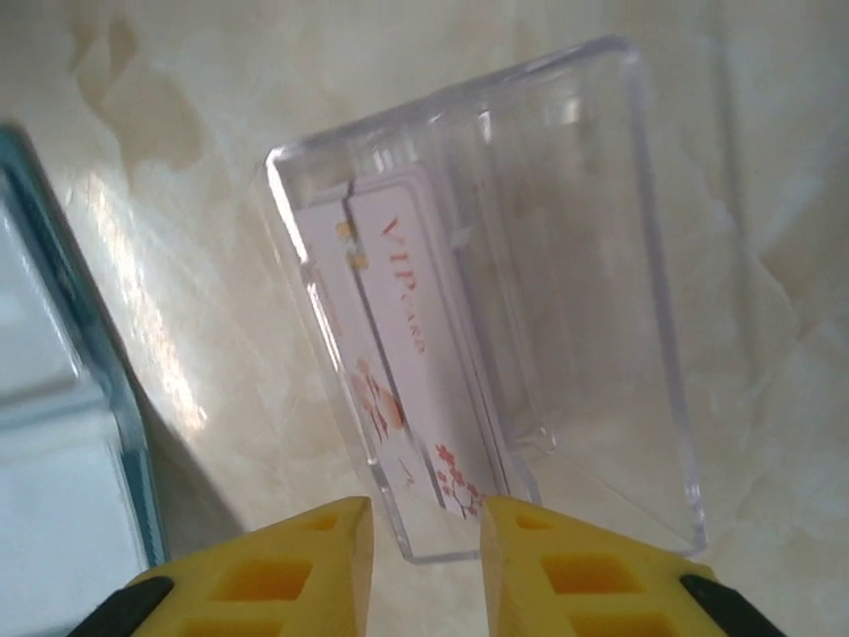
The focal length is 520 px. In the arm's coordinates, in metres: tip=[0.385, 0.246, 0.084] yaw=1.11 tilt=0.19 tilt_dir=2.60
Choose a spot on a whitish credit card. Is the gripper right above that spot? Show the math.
Whitish credit card: at (405, 333)
Where the gripper would land: (424, 437)
Error right in the image: about -0.004 m
Error up in the image: about 0.026 m
Image right, in the arm's axes = (cos(yaw), sin(yaw)) = (cos(1.11), sin(1.11)) = (0.445, 0.896)
Image up, in the arm's axes = (-sin(yaw), cos(yaw)) = (-0.896, 0.445)
Move = error right * image right + error up * image up = -0.004 * (0.445, 0.896) + 0.026 * (-0.896, 0.445) = (-0.025, 0.008) m
Target = tip + move = (0.385, 0.246) + (-0.025, 0.008) = (0.360, 0.254) m
Distance to move = sqrt((-0.025)^2 + 0.008^2) = 0.026 m
Lined up (within 0.02 m)? 0.026 >= 0.02, so no
